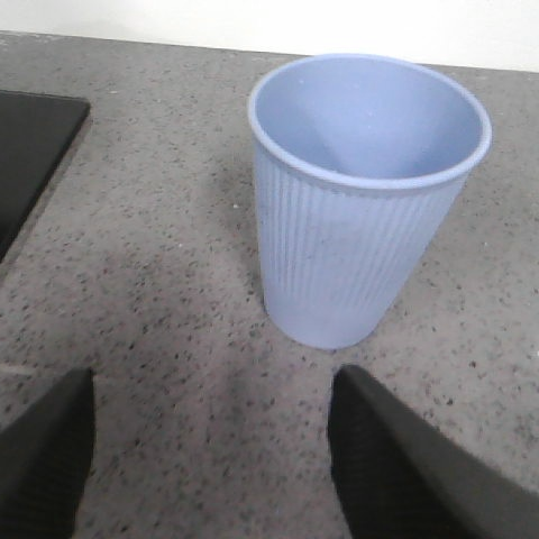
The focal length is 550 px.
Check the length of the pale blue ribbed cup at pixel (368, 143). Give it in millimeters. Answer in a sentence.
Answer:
The longest side of the pale blue ribbed cup at pixel (368, 143) is approximately 108 mm.
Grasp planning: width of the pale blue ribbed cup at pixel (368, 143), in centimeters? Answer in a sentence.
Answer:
To fit around the pale blue ribbed cup at pixel (368, 143), the fingers should spread 7.5 cm.
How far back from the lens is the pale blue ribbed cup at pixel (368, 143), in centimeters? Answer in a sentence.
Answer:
The pale blue ribbed cup at pixel (368, 143) lies at roughly 23.6 cm from the camera.
